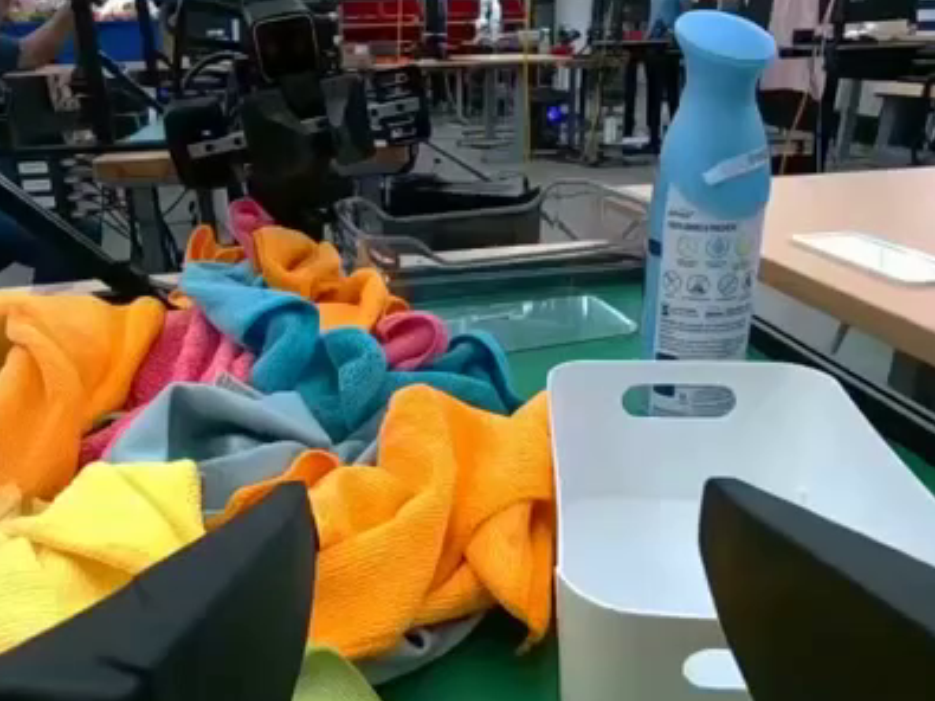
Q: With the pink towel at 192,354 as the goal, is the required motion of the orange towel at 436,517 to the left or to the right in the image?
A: Left.
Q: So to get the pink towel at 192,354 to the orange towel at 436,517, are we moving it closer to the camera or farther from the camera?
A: Closer.
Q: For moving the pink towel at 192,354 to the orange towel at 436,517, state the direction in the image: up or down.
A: Down.
